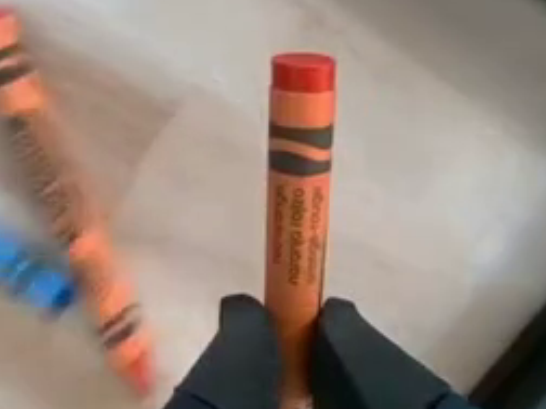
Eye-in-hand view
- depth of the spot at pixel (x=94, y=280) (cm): 15
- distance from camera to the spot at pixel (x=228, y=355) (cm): 8
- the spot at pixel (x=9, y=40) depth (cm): 13
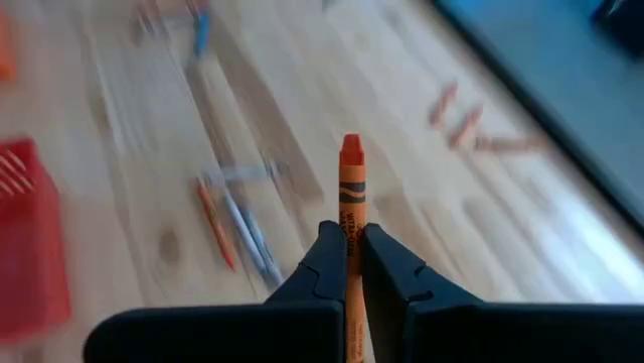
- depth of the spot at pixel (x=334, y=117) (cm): 39
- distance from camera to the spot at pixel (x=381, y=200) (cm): 35
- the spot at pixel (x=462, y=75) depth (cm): 47
